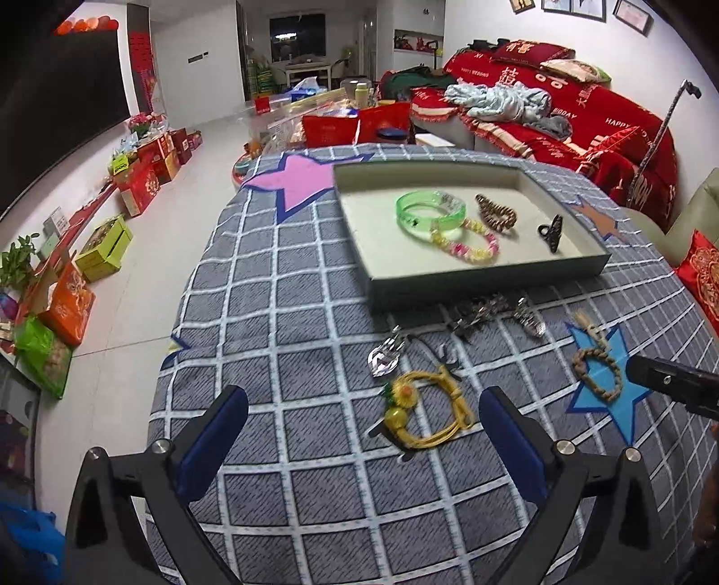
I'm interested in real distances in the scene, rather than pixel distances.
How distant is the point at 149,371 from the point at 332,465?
957 mm

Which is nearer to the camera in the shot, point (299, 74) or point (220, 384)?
point (220, 384)

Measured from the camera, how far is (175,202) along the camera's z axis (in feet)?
4.949

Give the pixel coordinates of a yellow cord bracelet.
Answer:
[425,412]

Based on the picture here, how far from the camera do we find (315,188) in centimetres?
33.6

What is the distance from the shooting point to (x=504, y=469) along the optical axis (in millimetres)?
132

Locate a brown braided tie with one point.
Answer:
(597, 371)

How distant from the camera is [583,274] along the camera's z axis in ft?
0.758

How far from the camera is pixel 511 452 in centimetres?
7.3

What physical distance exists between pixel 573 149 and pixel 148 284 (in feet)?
7.524

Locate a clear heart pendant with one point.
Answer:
(386, 357)

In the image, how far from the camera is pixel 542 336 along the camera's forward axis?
193 millimetres

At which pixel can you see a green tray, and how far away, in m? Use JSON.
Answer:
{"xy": [489, 281], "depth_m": 0.203}

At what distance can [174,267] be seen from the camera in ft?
3.559

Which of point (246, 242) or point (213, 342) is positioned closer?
point (213, 342)

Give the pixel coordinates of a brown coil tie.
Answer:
(496, 213)

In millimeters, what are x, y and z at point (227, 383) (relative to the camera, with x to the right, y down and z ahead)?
(-92, 52, 169)

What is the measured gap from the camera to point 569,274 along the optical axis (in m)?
0.223

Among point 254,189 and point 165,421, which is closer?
point 165,421

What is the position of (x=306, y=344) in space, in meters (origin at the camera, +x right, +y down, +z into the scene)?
(-0.039, 0.025, 0.189)

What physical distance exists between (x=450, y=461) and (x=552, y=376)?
10.4 cm

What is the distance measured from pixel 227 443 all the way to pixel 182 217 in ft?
5.816

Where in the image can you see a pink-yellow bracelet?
(467, 245)
